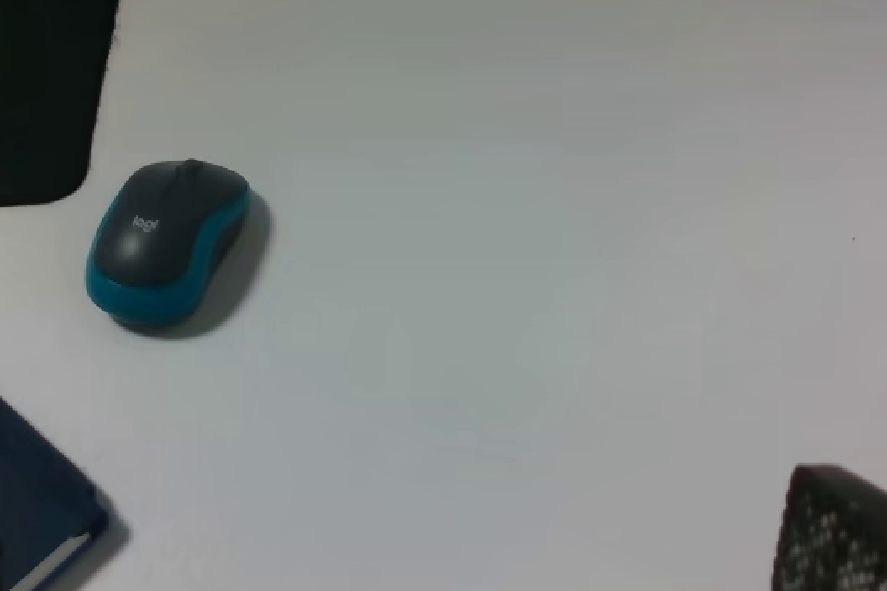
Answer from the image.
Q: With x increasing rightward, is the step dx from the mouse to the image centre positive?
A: Yes.
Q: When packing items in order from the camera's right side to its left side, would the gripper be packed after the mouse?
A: No.
